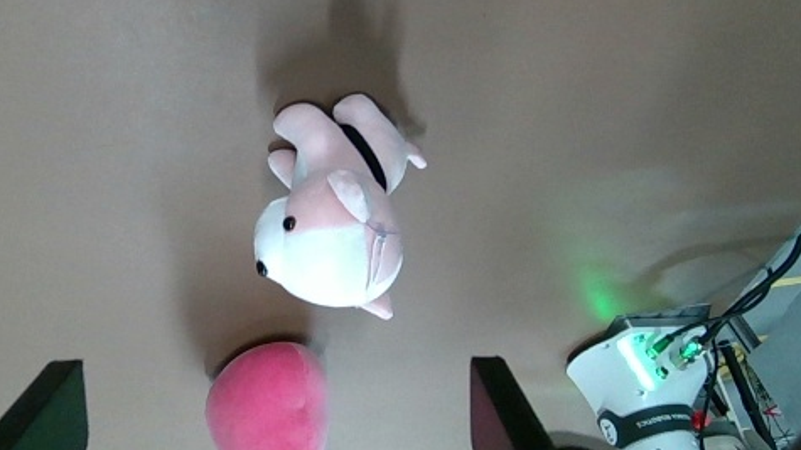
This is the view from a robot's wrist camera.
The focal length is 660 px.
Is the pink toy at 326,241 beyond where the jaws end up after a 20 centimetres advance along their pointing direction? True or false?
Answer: True
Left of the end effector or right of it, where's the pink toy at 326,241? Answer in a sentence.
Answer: Measured against the claw, the pink toy at 326,241 lies right.
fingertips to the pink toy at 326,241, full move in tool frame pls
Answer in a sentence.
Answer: The hand-frame displacement from the fingertips to the pink toy at 326,241 is 1.8 centimetres right, 5.7 centimetres down and 30.8 centimetres forward.
